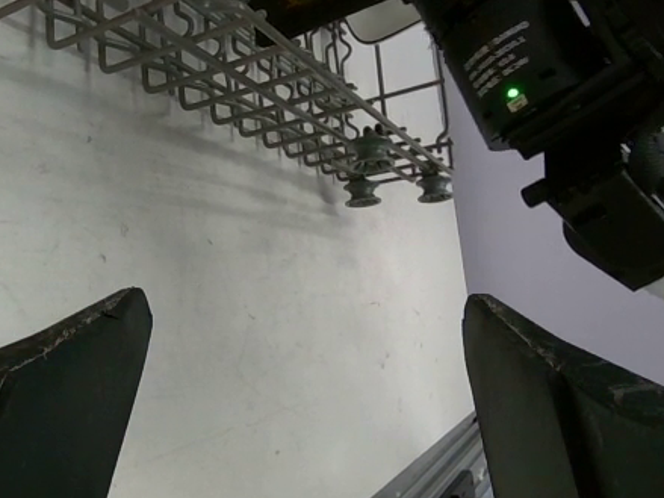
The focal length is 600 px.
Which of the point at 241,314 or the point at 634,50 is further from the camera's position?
the point at 241,314

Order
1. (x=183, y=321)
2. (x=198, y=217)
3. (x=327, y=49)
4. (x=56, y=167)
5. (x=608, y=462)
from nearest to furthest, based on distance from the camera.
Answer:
1. (x=608, y=462)
2. (x=56, y=167)
3. (x=183, y=321)
4. (x=198, y=217)
5. (x=327, y=49)

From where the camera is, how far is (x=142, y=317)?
0.485ft

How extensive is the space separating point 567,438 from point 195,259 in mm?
270

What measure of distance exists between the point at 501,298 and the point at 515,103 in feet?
2.267

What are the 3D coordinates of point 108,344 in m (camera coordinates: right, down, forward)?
(-0.047, 0.020, 0.123)

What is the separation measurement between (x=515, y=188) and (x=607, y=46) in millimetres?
687

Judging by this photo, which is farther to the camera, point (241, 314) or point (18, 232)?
point (241, 314)

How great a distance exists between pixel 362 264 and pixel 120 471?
1.025ft

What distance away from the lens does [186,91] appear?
0.341 meters

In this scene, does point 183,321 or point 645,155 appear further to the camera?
point 183,321

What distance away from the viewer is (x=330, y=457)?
435mm

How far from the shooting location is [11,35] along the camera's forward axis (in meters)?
0.242

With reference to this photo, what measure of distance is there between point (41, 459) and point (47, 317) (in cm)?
16.1

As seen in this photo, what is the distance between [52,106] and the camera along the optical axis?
0.256 metres

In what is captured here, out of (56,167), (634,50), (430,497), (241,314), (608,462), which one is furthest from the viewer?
(430,497)

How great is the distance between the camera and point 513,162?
0.880 m

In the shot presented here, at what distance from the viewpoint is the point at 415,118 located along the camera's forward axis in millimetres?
757

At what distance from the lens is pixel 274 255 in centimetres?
40.5

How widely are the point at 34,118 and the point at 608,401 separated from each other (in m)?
0.246

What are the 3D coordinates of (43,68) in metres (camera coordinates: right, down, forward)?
(-0.126, -0.078, 0.254)

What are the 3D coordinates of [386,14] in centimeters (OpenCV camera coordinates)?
(4.7, -20.3, 50.9)

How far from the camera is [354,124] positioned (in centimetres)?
56.5
